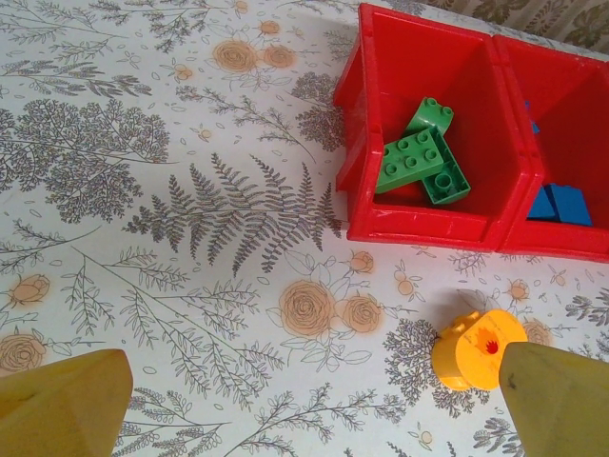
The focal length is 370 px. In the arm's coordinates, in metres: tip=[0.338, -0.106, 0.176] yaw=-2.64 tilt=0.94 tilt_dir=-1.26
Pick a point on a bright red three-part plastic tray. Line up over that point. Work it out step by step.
Bright red three-part plastic tray: at (406, 59)
Going straight down, the gripper lands at: (249, 395)
Offset right in the image ~ 0.113 m
Offset up in the image ~ 0.264 m
Image right, in the arm's axes = (cos(yaw), sin(yaw)) = (cos(-2.64), sin(-2.64)) = (-0.877, -0.481)
Image up, in the arm's axes = (-sin(yaw), cos(yaw)) = (0.481, -0.877)
Move = offset right * image right + offset up * image up = 0.113 * (-0.877, -0.481) + 0.264 * (0.481, -0.877) = (0.028, -0.286) m
New position = tip + move = (0.338, -0.106) + (0.028, -0.286) = (0.366, -0.392) m
Distance to move = sqrt(0.028**2 + (-0.286)**2) = 0.287 m
Already lined up (within 0.02 m)? 0.287 >= 0.02, so no
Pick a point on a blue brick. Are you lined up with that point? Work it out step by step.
Blue brick: at (567, 200)
Going straight down, the gripper lands at: (249, 395)
Offset right in the image ~ 0.258 m
Offset up in the image ~ 0.150 m
Image right, in the arm's axes = (cos(yaw), sin(yaw)) = (cos(-2.64), sin(-2.64)) = (-0.877, -0.481)
Image up, in the arm's axes = (-sin(yaw), cos(yaw)) = (0.481, -0.877)
Move = offset right * image right + offset up * image up = 0.258 * (-0.877, -0.481) + 0.150 * (0.481, -0.877) = (-0.154, -0.256) m
New position = tip + move = (0.338, -0.106) + (-0.154, -0.256) = (0.184, -0.362) m
Distance to move = sqrt((-0.154)**2 + (-0.256)**2) = 0.299 m
Lined up (within 0.02 m)? 0.299 >= 0.02, so no
